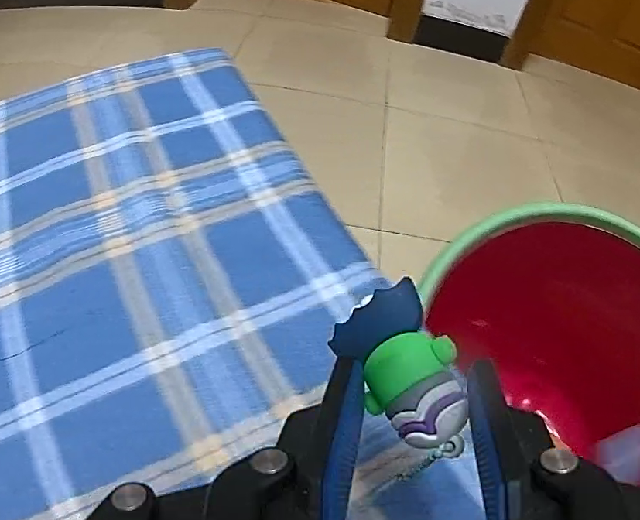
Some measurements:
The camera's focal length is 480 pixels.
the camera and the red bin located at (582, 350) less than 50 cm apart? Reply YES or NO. YES.
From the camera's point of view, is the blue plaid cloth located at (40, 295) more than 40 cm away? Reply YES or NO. NO.
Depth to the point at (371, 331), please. 12 cm.
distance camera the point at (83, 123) 29 cm.
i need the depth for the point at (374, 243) 99 cm.
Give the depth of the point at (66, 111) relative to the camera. 29 cm.
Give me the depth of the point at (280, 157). 28 cm.
